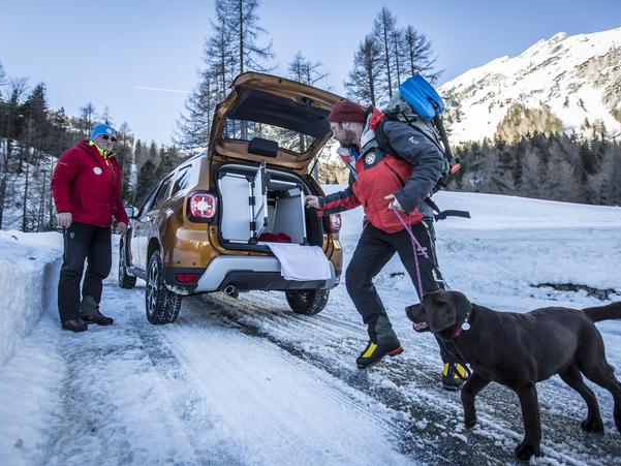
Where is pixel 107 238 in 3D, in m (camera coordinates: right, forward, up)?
(-2.06, 3.80, -0.05)

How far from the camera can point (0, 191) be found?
34865mm

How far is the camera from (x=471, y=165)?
65.3 meters

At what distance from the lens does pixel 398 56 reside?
22721 millimetres

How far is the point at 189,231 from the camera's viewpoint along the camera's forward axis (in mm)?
3288

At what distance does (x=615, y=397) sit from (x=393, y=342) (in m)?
1.17

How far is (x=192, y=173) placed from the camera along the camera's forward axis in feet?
12.3

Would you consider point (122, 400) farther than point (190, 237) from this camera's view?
No

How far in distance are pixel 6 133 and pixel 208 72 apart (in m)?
41.9

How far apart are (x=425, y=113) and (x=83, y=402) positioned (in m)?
2.44

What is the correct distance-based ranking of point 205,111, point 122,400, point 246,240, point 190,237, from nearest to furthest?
point 122,400 → point 190,237 → point 246,240 → point 205,111

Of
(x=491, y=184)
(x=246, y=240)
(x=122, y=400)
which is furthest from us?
(x=491, y=184)

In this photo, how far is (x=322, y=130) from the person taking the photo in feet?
13.3

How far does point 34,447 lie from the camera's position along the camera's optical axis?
139cm

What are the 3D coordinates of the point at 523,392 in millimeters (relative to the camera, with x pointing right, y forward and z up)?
(843, 1396, -629)

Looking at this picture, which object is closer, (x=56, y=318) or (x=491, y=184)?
(x=56, y=318)

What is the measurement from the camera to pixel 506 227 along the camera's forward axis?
7.86 meters

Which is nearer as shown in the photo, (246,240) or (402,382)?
(402,382)

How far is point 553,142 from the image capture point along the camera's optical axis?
60444 mm

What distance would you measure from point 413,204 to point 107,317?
3153 millimetres

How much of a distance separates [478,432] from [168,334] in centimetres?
257

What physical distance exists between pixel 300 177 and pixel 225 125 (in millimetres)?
1039

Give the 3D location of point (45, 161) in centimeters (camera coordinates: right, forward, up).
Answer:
(-3391, 4815, 917)
